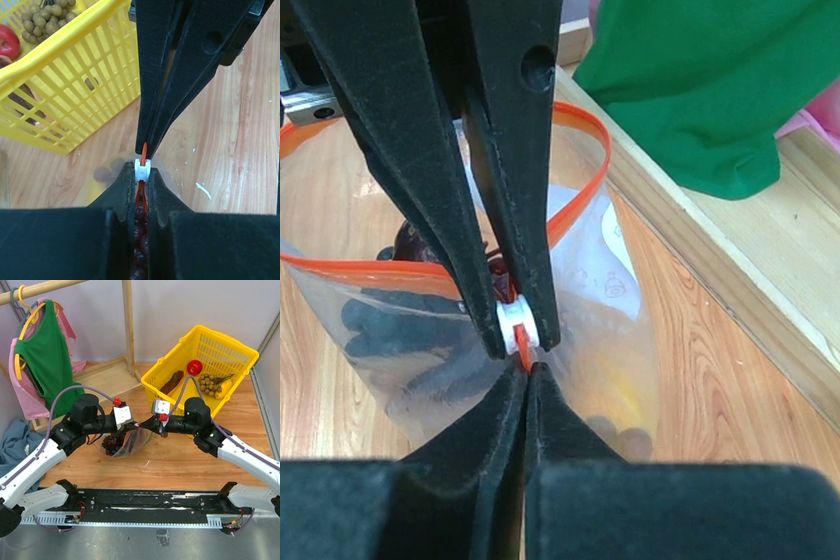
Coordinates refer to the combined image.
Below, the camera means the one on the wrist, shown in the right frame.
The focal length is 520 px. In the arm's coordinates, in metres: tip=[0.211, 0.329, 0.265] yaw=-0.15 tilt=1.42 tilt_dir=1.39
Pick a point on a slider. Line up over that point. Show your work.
Slider: at (513, 317)
Where the gripper would land: (454, 520)
Gap right in the picture ≈ -0.007 m, ignoring height (the point only appears right of the landing spot because of the viewpoint)
Gap up in the picture ≈ 0.010 m
Picture right, in the arm's axes = (cos(yaw), sin(yaw)) = (cos(-0.15), sin(-0.15)) = (0.989, -0.149)
Picture up, in the arm's axes = (-sin(yaw), cos(yaw)) = (0.149, 0.989)
Move = gap right × picture right + gap up × picture up = -0.007 × (0.989, -0.149) + 0.010 × (0.149, 0.989) = (-0.005, 0.011) m
Target = tip + move = (0.211, 0.329) + (-0.005, 0.011) = (0.206, 0.340) m
Length of the move = √((-0.005)² + 0.011²) = 0.012 m
Lined up before the move (within 0.02 m)? 0.012 < 0.02, so yes
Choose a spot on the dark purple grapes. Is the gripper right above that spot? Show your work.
Dark purple grapes: at (408, 343)
Where the gripper would land: (454, 520)
Gap right in the picture ≈ -0.038 m
Gap up in the picture ≈ 0.029 m
Picture right, in the arm's axes = (cos(yaw), sin(yaw)) = (cos(-0.15), sin(-0.15)) = (0.989, -0.149)
Picture up, in the arm's axes = (-sin(yaw), cos(yaw)) = (0.149, 0.989)
Move = gap right × picture right + gap up × picture up = -0.038 × (0.989, -0.149) + 0.029 × (0.149, 0.989) = (-0.033, 0.034) m
Target = tip + move = (0.211, 0.329) + (-0.033, 0.034) = (0.178, 0.363) m
Length of the move = √((-0.033)² + 0.034²) = 0.047 m
Lined up (within 0.02 m)? 0.047 ≥ 0.02, so no
